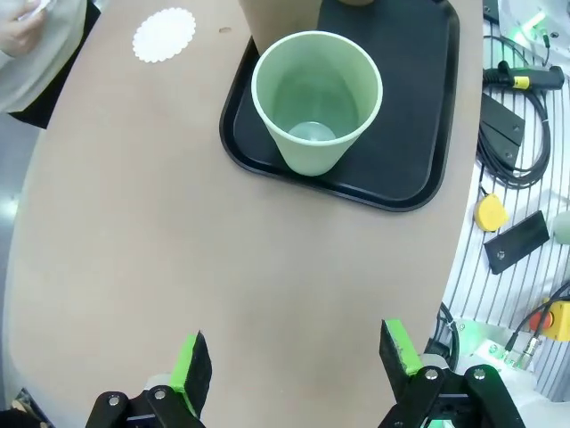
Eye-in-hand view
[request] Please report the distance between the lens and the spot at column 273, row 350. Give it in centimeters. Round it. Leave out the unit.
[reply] 35
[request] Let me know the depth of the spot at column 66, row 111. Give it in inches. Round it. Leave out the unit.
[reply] 15
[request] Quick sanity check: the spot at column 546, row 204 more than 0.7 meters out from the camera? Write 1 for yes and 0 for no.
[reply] 0
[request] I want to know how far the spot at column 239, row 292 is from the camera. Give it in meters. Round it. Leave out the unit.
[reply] 0.35
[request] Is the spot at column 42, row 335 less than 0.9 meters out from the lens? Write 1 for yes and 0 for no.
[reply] 1
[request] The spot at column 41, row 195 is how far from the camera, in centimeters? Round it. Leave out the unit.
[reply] 38
